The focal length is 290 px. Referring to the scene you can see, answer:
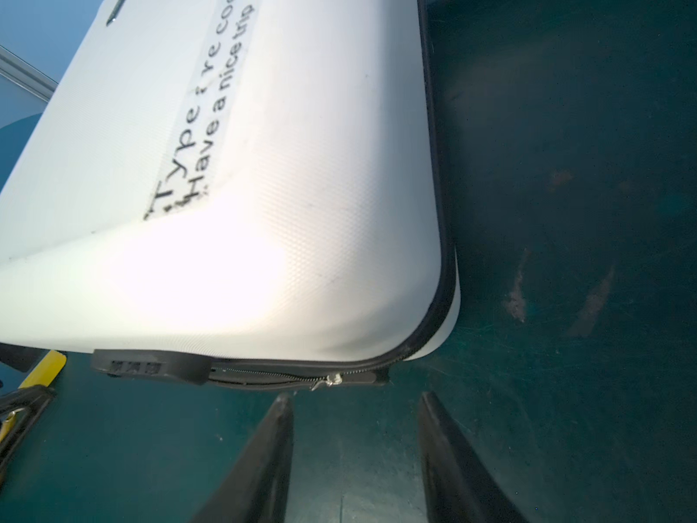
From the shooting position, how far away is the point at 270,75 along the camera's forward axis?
10.4 cm

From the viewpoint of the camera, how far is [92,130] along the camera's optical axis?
0.16 m

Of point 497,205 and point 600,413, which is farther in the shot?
point 497,205

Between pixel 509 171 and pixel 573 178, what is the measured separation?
46 mm

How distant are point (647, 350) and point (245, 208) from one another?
0.25 m

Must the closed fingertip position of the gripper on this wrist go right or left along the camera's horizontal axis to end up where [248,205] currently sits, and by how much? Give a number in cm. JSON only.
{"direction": "left", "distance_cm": 2.9}

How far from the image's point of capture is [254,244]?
0.09 metres

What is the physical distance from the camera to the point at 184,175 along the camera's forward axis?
10.3 centimetres

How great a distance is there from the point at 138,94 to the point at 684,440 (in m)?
0.35

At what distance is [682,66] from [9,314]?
472mm

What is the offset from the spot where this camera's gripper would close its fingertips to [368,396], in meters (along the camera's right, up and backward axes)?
(0.018, -0.062, -0.160)

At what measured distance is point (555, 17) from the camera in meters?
0.28

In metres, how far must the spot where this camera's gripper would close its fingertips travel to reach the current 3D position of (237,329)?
0.04

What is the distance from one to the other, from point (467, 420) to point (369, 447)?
0.08 m

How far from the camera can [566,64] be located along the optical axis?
0.26 meters

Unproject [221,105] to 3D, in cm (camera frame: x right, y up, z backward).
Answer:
(-4.8, 5.6, -10.8)

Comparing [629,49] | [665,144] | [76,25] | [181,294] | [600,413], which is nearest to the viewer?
[181,294]

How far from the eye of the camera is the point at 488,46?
0.31 metres

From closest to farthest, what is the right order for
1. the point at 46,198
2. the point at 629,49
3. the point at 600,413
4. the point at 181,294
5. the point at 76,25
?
1. the point at 181,294
2. the point at 46,198
3. the point at 600,413
4. the point at 629,49
5. the point at 76,25

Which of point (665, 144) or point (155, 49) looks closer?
point (155, 49)

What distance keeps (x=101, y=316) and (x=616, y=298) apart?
29.6 cm

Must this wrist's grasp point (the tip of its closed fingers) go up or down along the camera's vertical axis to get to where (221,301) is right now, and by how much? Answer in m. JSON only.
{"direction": "up", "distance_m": 0.033}

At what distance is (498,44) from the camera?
0.997 ft

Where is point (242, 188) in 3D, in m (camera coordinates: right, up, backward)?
(-0.033, 0.022, -0.090)

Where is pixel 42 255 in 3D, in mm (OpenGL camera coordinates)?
(-136, 3, -130)

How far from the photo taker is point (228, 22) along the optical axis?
5.13 inches

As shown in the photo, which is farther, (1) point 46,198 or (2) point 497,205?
(2) point 497,205
